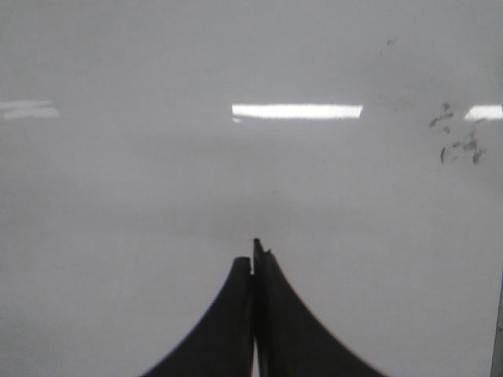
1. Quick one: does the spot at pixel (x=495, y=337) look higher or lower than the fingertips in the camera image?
lower
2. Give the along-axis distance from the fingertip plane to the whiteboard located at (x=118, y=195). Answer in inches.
9.9
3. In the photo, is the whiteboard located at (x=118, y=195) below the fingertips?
no
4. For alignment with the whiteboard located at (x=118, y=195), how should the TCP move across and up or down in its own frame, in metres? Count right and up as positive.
-0.133, -0.078
